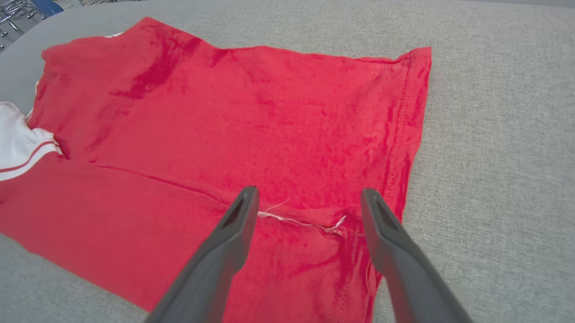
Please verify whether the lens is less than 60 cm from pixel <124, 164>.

yes

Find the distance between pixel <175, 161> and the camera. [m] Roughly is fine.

0.22 m.

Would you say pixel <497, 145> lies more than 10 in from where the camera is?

no

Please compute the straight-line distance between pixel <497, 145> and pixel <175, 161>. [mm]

About 244 mm, straight-line.

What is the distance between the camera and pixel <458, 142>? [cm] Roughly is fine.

Approximately 18 cm.

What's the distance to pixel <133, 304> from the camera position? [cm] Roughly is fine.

I'd say 18 cm.

